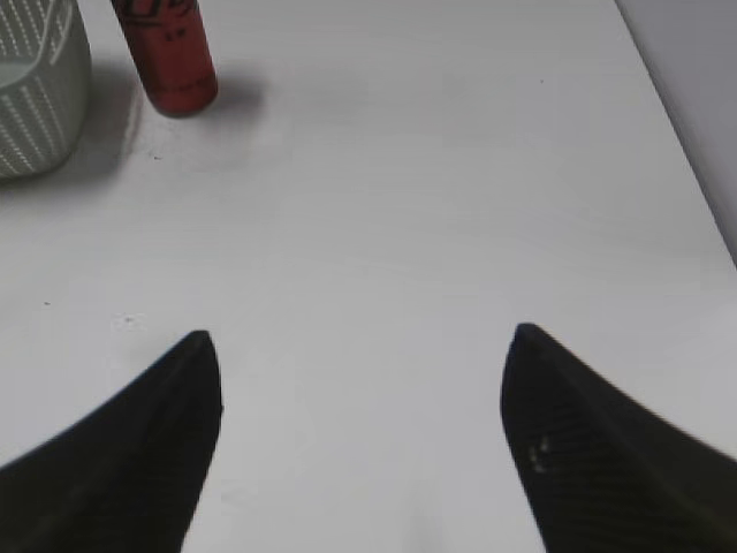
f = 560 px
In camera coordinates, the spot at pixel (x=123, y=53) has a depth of five hundred twenty-six millimetres.
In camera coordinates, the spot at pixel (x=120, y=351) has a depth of three hundred sixty-two millimetres.
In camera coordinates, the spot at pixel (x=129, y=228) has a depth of four hundred fifteen millimetres.
